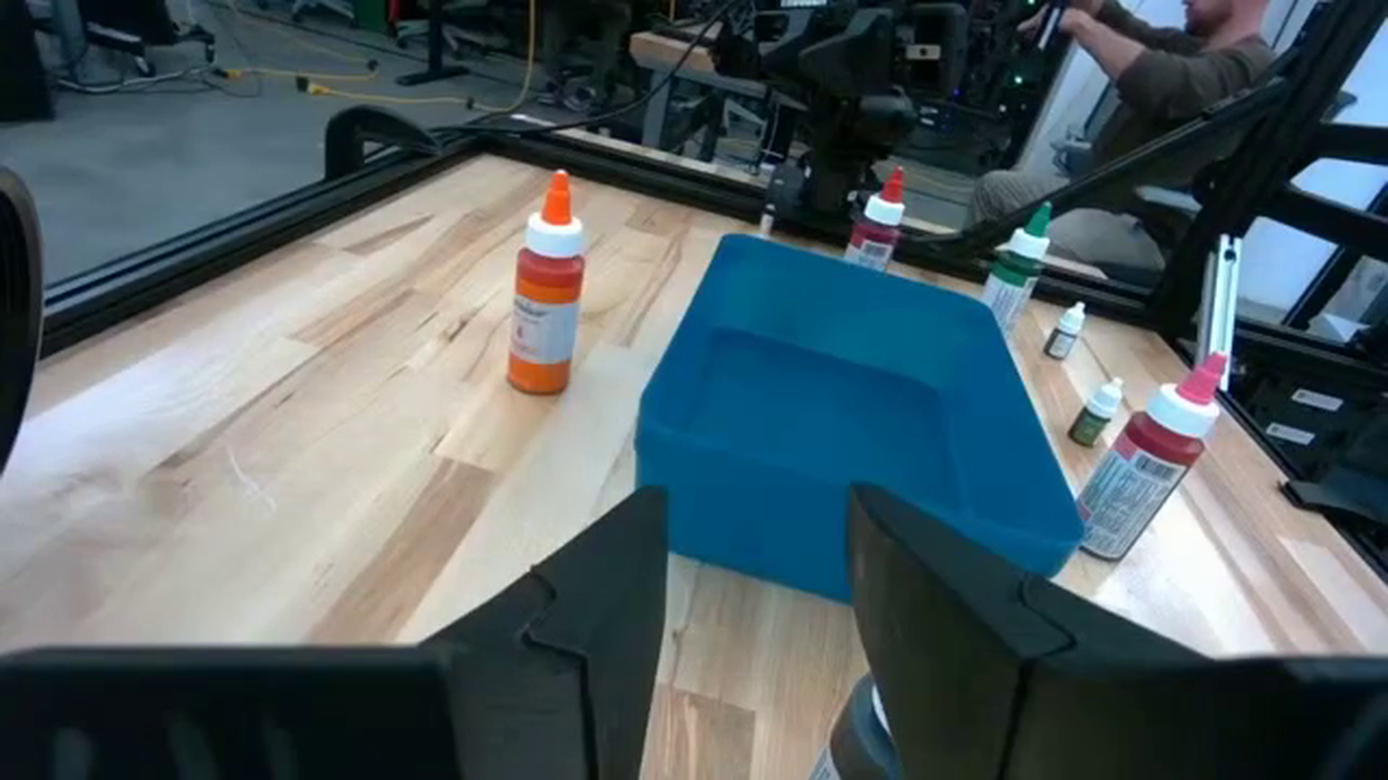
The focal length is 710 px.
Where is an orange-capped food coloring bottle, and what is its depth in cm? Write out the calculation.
Location: (551, 256)
Edge pixels: (536, 393), (561, 171)
Size in pixels = √((561 - 536)² + (393 - 171)²) = 223 px
Physical size ≈ 12.0 cm
Distance from the camera = focal length · physical size / size in pixels = 710 · 12.0 / 223 = 38.2 cm
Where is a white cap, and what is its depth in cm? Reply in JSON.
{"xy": [1107, 399], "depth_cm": 46.6}
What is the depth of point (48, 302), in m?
0.346
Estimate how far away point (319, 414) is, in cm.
34.1
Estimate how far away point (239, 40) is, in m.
4.349
